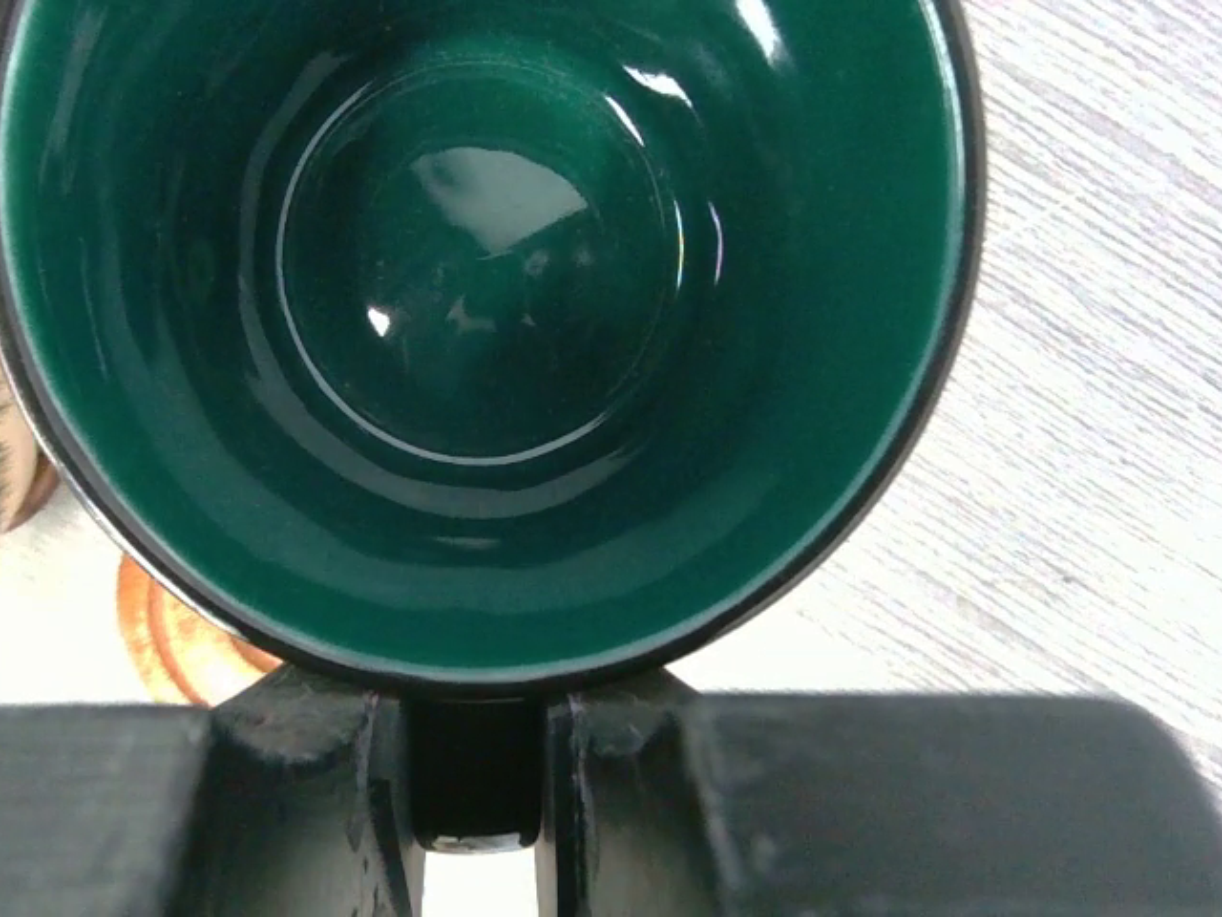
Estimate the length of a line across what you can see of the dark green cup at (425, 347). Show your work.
Real size ≈ 9.4 cm
Opposite edges: (0, 347), (953, 347)
Size in the image = 953 - 0 = 953 px
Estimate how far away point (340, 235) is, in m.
0.140
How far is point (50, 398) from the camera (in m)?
0.079
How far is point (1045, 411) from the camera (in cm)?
22.6
